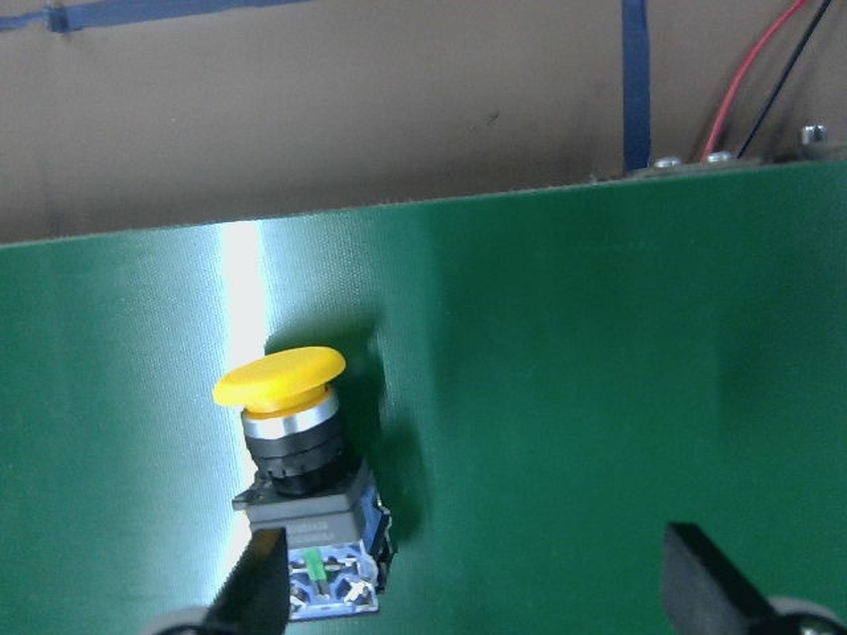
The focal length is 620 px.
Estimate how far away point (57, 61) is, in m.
0.267
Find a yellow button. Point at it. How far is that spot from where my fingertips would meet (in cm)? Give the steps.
Where the fingertips would meet: pixel (471, 539), depth ~ 16.0 cm
Yellow button: pixel (283, 382), depth ~ 17.5 cm
Forward = object depth - fingertip depth = 17.5 - 16.0 = 1.5 cm
Right of the fingertips ~ -5.2 cm
Down from the fingertips ~ -3.9 cm
Total distance = sqrt(forward**2 + right**2 + down**2) = sqrt(1.5**2 + (-5.2)**2 + (-3.9)**2) = 6.7 cm
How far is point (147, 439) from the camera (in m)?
0.217
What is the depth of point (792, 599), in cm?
19.3
